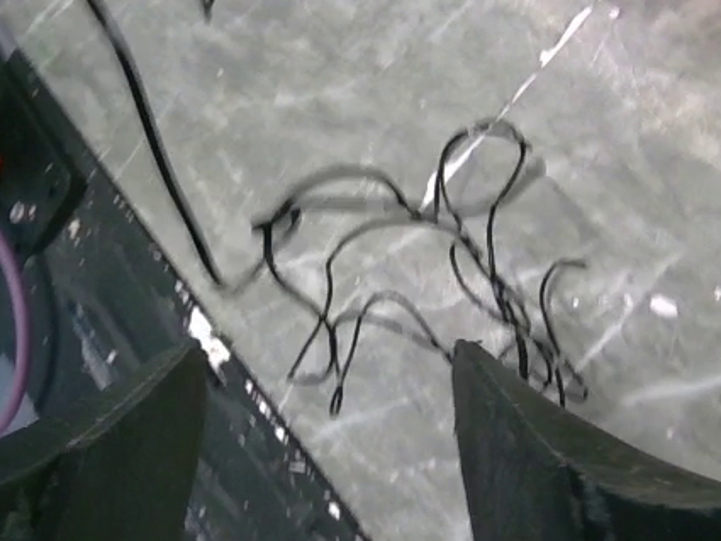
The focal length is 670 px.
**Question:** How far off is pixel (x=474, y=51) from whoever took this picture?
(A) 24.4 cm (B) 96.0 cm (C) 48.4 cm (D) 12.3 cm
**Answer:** A

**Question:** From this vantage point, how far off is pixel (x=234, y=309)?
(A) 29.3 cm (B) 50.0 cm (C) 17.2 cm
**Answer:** A

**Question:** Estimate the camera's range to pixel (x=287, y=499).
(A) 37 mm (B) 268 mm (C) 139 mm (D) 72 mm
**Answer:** B

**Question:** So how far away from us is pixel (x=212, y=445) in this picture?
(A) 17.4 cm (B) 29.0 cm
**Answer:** B

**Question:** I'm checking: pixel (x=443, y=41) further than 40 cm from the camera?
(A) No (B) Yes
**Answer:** A

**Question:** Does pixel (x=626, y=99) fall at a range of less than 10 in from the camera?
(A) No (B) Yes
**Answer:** B

